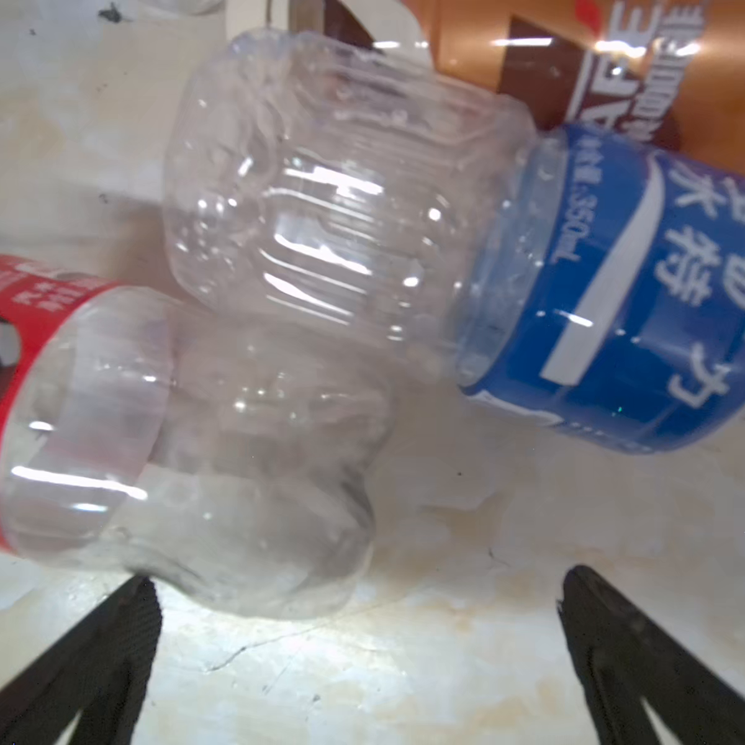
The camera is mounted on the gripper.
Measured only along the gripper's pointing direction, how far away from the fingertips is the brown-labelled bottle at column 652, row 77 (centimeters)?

4.2 cm

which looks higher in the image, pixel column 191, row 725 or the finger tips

the finger tips

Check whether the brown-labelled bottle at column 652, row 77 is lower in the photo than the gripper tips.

no

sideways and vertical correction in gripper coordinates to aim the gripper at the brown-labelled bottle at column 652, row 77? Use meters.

right 0.064 m, up 0.097 m

